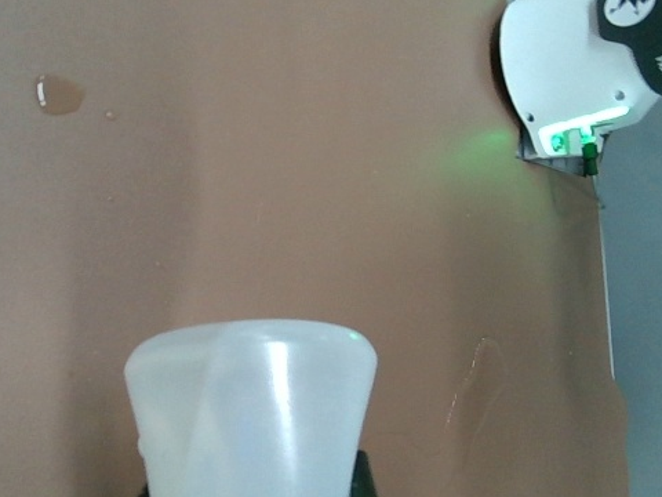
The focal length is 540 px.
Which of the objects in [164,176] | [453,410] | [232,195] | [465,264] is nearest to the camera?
[164,176]

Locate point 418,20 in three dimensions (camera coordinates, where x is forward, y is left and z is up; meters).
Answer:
(0.466, -0.073, 0.192)

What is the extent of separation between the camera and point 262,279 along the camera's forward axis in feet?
1.060

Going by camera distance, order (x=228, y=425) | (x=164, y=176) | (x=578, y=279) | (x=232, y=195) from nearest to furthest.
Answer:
(x=228, y=425) < (x=164, y=176) < (x=232, y=195) < (x=578, y=279)

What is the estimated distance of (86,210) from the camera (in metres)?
0.256

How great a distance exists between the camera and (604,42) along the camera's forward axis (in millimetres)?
479

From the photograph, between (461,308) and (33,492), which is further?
(461,308)

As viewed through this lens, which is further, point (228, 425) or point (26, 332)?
point (26, 332)

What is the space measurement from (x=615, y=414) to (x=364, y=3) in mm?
559

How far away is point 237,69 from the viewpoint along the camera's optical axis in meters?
0.330

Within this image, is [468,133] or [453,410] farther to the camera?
[468,133]

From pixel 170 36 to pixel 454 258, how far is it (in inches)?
11.22

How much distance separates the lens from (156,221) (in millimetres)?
281

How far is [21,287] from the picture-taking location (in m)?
0.231

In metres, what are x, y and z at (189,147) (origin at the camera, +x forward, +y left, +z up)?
(0.300, 0.080, 0.057)

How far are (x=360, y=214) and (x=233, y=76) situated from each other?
5.09 inches

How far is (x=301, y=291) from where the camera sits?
0.343 meters

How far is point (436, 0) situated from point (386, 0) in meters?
0.071

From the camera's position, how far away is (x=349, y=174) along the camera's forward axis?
1.271 ft

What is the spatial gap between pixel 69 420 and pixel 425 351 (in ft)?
0.888

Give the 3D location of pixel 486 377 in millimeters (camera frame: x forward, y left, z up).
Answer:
(476, -137, -115)

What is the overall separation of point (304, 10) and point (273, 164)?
4.61 inches

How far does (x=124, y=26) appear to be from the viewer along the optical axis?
0.283m
